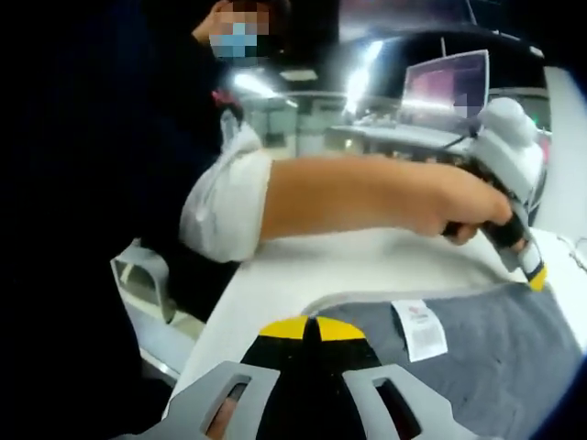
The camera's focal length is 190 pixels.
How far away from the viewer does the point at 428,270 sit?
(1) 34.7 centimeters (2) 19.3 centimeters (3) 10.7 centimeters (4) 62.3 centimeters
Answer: (2)
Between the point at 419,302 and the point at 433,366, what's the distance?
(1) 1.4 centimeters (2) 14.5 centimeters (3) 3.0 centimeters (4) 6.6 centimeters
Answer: (4)
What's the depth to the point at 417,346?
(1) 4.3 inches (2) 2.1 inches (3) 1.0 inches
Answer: (1)
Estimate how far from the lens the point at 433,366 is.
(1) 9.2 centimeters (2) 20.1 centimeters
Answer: (1)
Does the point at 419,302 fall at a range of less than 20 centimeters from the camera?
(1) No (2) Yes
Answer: (2)
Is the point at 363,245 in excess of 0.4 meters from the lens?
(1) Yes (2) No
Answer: (2)
